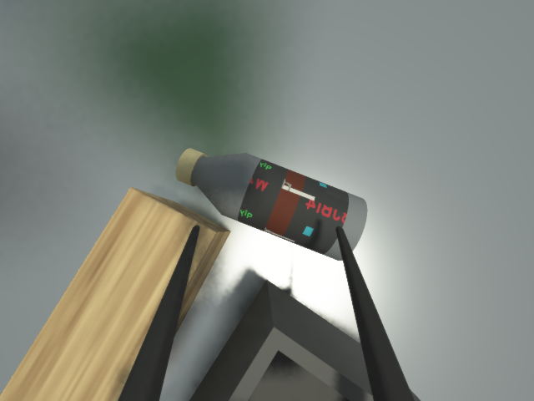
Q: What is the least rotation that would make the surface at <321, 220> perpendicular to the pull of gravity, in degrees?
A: 12
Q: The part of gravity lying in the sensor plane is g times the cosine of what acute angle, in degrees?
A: 82
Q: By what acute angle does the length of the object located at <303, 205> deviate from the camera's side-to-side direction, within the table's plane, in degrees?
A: 21
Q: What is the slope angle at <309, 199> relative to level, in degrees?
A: 12
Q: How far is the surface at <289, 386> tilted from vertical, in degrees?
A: 90
